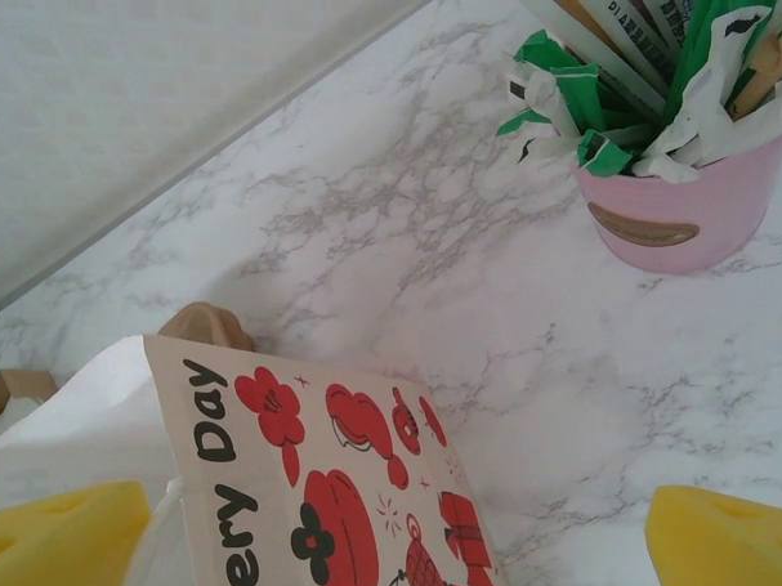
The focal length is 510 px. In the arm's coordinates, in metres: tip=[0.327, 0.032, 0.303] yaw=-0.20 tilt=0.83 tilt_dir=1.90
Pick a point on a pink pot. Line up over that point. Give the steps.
Pink pot: at (669, 228)
Spot straight below the gripper: (608, 465)
Error right in the picture ≈ 0.053 m
Error up in the picture ≈ 0.121 m
Picture right, in the arm's axes = (cos(yaw), sin(yaw)) = (cos(-0.20), sin(-0.20)) = (0.980, -0.199)
Picture up, in the arm's axes = (-sin(yaw), cos(yaw)) = (0.199, 0.980)
Move = error right × picture right + error up × picture up = 0.053 × (0.980, -0.199) + 0.121 × (0.199, 0.980) = (0.076, 0.108) m
New position = tip + move = (0.327, 0.032) + (0.076, 0.108) = (0.403, 0.140) m
Distance to move = √(0.076² + 0.108²) = 0.132 m
Lined up before moving (within 0.02 m)? 0.132 ≥ 0.02, so no
